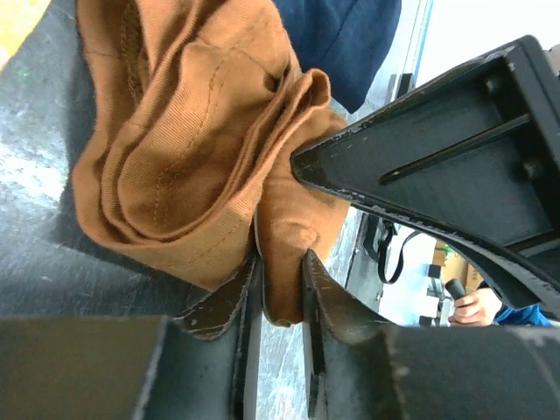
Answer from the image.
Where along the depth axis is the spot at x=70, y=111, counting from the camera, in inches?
Roughly 3.2 inches.
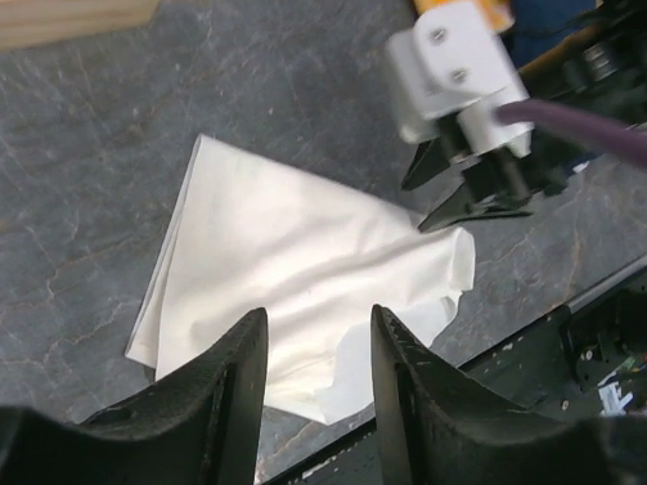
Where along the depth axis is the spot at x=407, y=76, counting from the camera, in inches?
Roughly 7.9 inches.
